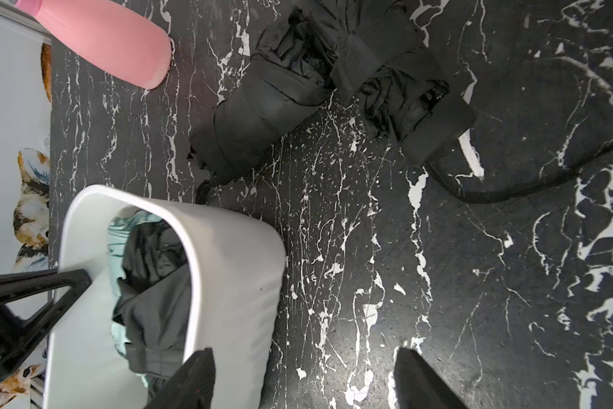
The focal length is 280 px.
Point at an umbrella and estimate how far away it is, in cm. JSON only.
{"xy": [285, 85], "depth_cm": 23.7}
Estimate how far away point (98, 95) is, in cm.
49.3
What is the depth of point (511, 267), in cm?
20.6
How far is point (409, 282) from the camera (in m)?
0.240
